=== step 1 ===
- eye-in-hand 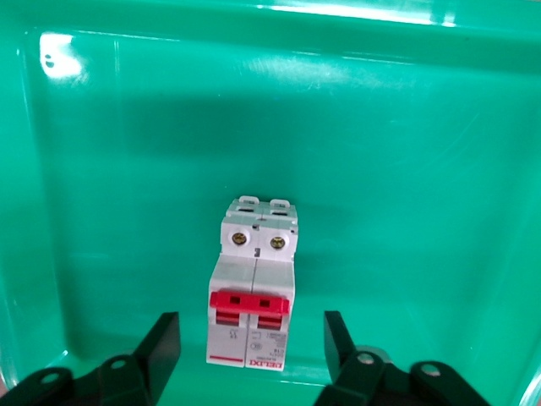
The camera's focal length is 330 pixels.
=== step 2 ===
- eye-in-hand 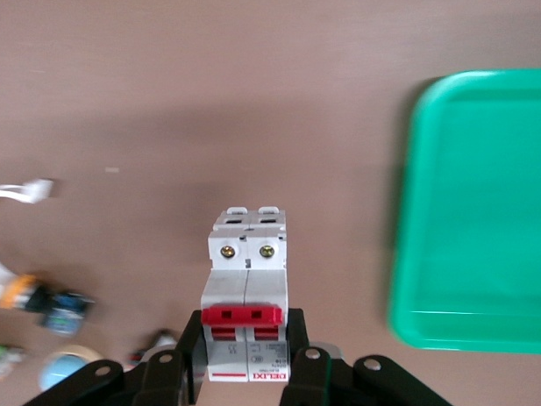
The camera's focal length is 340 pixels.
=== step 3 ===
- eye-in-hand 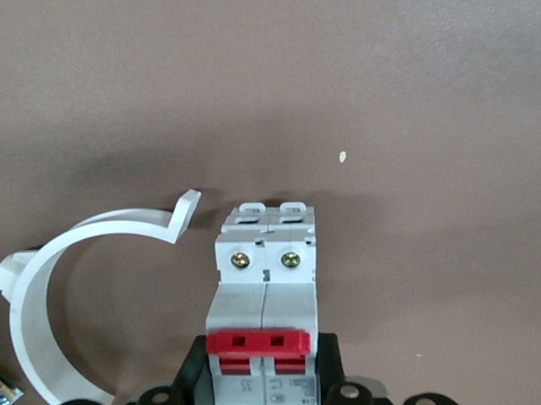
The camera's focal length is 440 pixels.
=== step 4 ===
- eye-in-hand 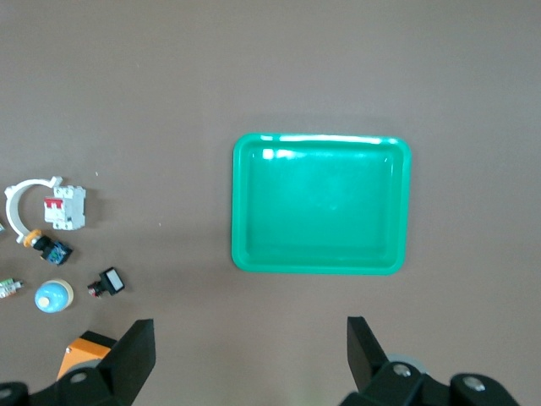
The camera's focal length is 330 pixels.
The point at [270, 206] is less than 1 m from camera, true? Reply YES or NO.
YES
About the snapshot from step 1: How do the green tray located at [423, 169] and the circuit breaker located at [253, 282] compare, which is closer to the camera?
The circuit breaker
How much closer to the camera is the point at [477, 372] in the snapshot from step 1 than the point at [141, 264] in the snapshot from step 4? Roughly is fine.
0.44 m
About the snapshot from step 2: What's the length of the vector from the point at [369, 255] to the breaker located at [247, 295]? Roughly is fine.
0.23 m
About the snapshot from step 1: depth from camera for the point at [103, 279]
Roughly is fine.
0.21 m
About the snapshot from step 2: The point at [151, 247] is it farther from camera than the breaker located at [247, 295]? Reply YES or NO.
YES
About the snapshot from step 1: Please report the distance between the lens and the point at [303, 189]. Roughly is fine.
0.19 m
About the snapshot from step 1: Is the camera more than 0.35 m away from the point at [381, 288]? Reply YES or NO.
NO
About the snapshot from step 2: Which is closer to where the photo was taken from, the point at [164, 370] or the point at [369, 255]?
The point at [164, 370]
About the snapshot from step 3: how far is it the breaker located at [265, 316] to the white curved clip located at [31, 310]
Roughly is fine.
0.15 m
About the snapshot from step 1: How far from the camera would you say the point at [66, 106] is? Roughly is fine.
0.17 m
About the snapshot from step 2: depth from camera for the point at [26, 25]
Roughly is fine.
0.29 m
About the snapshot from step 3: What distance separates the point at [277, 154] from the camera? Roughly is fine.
0.20 m
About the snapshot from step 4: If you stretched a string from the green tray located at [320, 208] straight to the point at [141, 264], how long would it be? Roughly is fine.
0.38 m
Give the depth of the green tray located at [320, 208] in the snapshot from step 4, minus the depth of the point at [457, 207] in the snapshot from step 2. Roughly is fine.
0.32 m
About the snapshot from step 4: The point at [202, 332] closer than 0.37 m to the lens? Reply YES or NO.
NO
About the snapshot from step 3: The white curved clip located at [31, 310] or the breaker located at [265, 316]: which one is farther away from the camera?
The white curved clip
